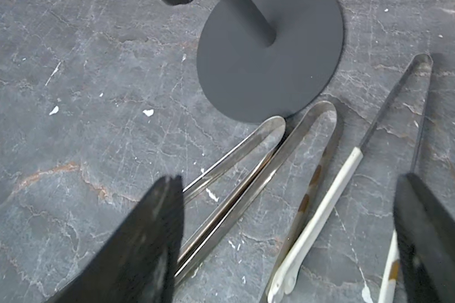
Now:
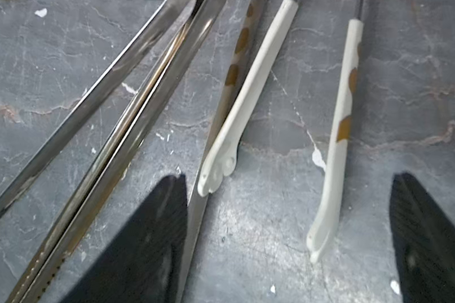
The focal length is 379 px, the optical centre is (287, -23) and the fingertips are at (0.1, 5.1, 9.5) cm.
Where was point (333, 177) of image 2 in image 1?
out of view
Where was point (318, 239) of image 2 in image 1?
out of view
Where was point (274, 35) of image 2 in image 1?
[343, 177]
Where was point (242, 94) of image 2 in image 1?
[312, 223]
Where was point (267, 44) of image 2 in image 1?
[337, 184]
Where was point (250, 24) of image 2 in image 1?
[323, 163]
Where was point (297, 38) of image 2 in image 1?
[358, 182]
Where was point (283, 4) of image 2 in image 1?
[353, 153]
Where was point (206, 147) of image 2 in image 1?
[274, 264]
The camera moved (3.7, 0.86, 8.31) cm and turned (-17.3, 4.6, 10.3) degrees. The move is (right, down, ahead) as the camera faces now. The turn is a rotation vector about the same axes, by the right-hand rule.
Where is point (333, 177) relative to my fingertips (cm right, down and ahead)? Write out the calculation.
Same point in image 1: out of view, so can't triangulate
Estimated depth ~ 16.3 cm
Right of the camera ~ 2.0 cm
Down from the camera ~ 8.0 cm
Offset = (right, down, depth) - fingertips = (2.0, 8.0, 16.3) - (0.1, 5.1, 9.5) = (1.9, 2.9, 6.8) cm
Would the fingertips close on that exact spot? no
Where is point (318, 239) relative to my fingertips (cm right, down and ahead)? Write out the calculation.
Same point in image 1: out of view, so can't triangulate
Estimated depth ~ 15.4 cm
Right of the camera ~ 1.3 cm
Down from the camera ~ 10.0 cm
Offset = (right, down, depth) - fingertips = (1.3, 10.0, 15.4) - (0.1, 5.1, 9.5) = (1.2, 4.9, 5.9) cm
Would the fingertips close on that exact spot? no
